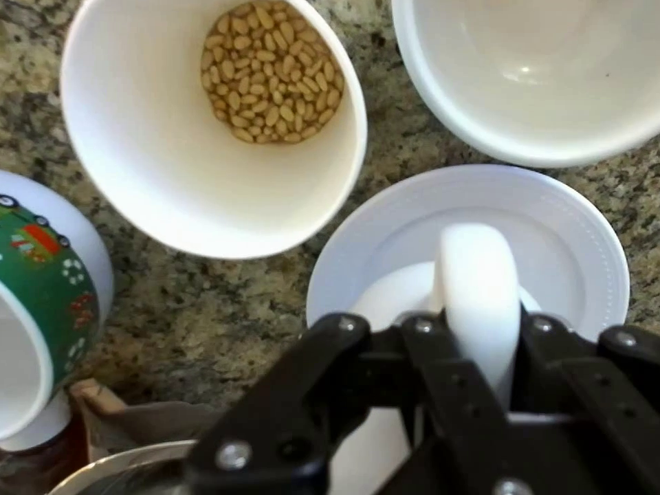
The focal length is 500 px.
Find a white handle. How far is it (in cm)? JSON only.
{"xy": [480, 268], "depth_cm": 14.0}
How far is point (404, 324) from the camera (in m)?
0.125
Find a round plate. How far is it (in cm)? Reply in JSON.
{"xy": [579, 254], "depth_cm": 28.1}
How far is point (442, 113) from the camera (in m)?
0.192
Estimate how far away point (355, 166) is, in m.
0.153
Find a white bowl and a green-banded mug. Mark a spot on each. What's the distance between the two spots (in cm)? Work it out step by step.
White bowl: at (524, 116), depth ≈ 21.7 cm
Green-banded mug: at (56, 281), depth ≈ 21.7 cm
Gap across the image ≈ 21.3 cm
Depth gap = 21.7 - 21.7 = 0.0 cm
Distance = sqrt(gap across the image^2 + depth gap^2) = sqrt(21.3^2 + 0.0^2) = 21.3 cm
